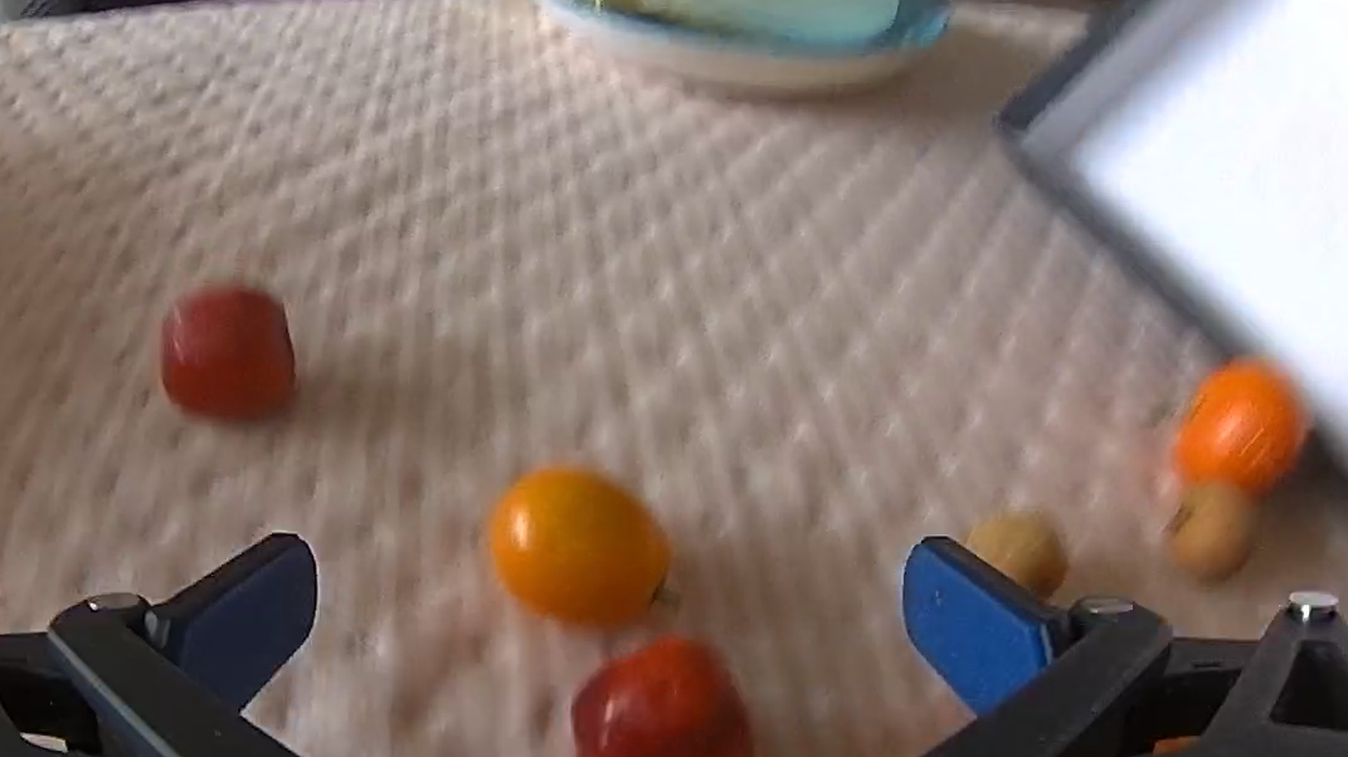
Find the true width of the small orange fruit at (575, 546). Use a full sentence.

The width of the small orange fruit at (575, 546) is 3.5 centimeters.

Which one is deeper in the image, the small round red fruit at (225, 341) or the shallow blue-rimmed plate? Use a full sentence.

Between the small round red fruit at (225, 341) and the shallow blue-rimmed plate, the one that lies farther from the camera is the shallow blue-rimmed plate.

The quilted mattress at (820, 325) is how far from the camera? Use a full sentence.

The quilted mattress at (820, 325) sits 26.9 centimeters from the camera.

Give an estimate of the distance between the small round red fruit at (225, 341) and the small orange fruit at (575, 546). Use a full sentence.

The segment joining the small round red fruit at (225, 341) and the small orange fruit at (575, 546) has a length of 9.9 centimeters.

